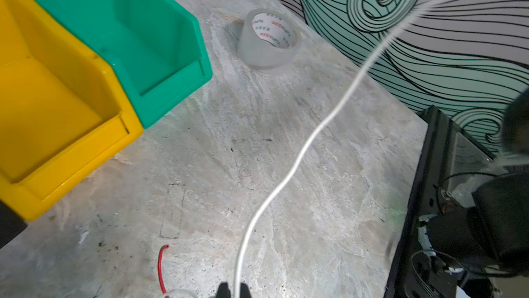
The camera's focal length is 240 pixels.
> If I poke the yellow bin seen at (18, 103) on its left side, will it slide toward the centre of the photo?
yes
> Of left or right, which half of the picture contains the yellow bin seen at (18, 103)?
left
